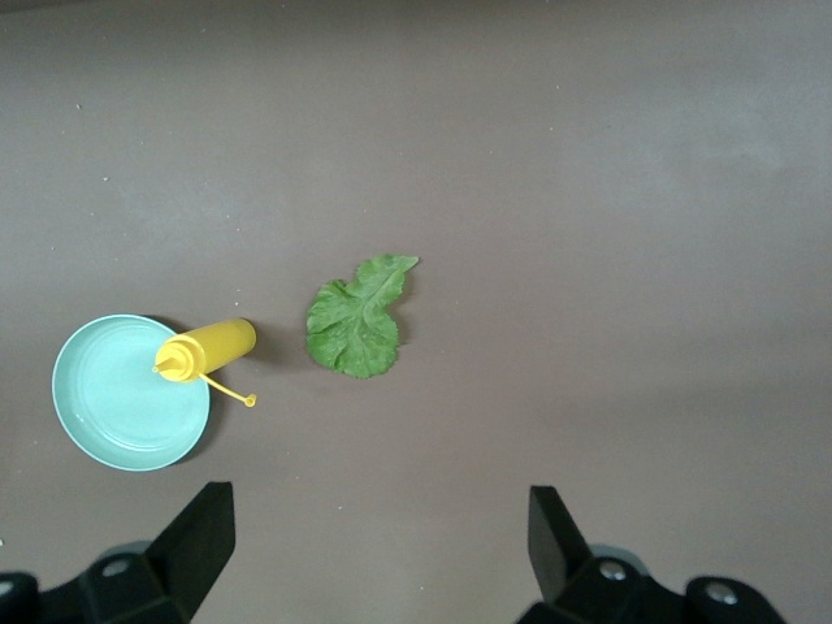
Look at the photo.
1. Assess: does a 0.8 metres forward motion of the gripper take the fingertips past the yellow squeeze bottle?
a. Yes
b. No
a.
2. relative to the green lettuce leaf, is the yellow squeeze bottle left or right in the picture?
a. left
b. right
a.
